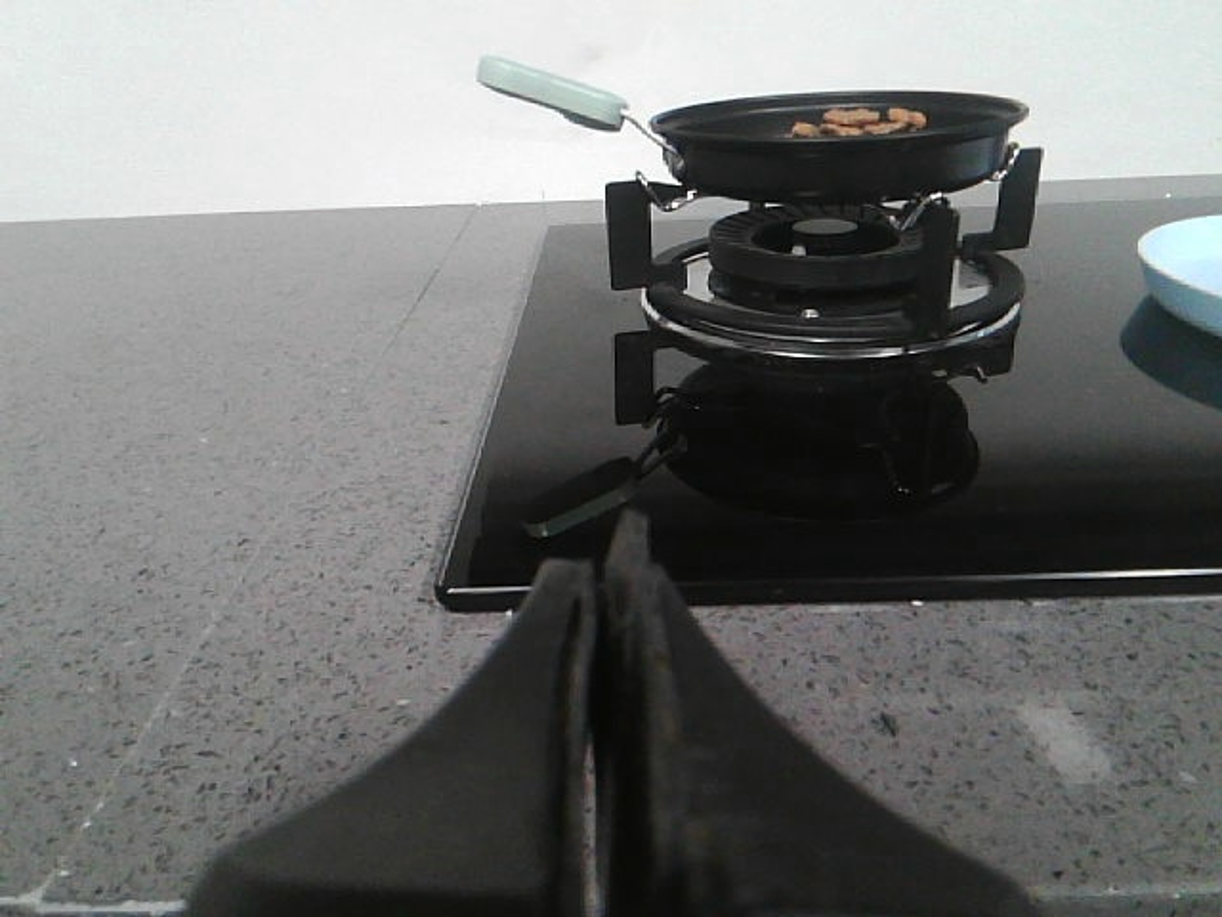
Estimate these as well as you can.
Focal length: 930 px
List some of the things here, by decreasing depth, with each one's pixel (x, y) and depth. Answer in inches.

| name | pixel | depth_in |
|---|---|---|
| brown food piece | [841, 117] | 17.0 |
| black frying pan | [766, 167] | 14.5 |

